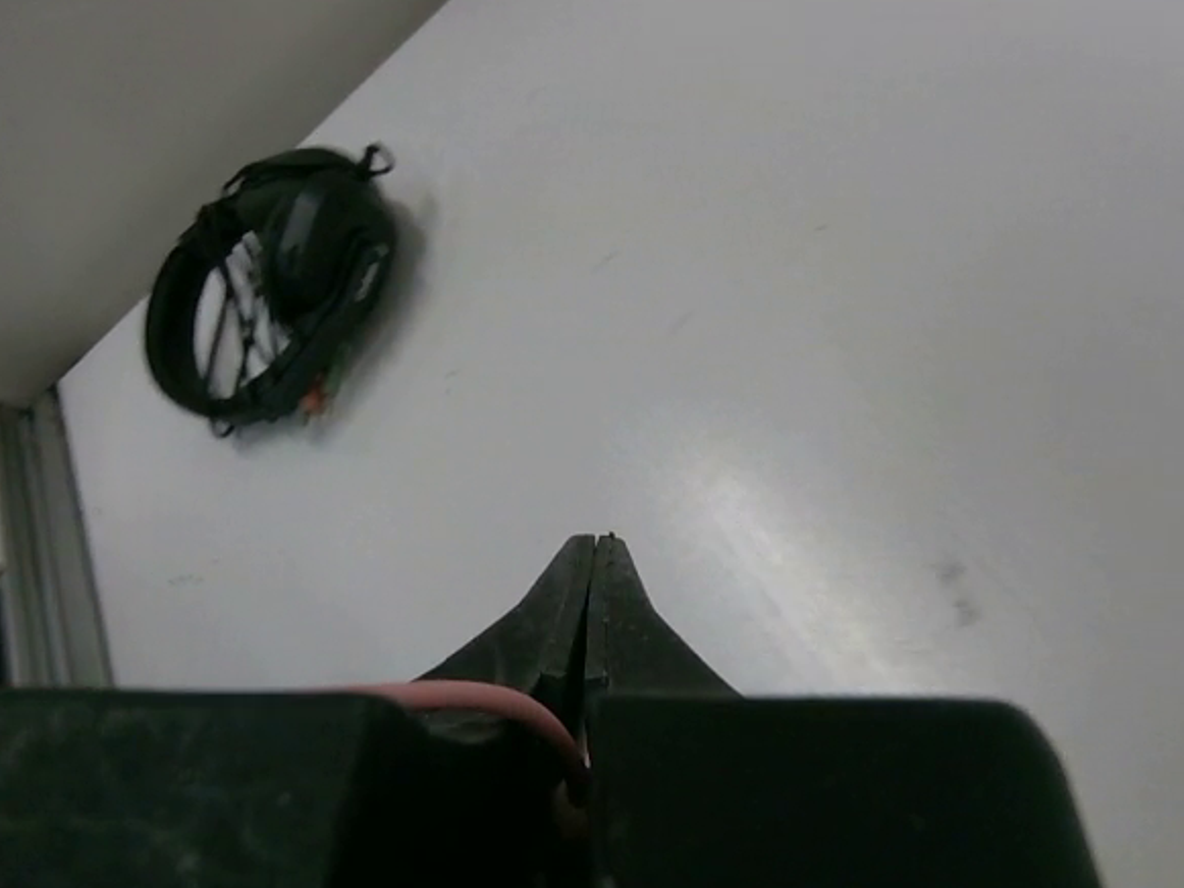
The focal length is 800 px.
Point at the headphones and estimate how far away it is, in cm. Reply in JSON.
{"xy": [312, 223], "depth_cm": 43.1}
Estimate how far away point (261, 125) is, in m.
0.630
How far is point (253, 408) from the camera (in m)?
0.456
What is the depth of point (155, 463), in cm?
52.6
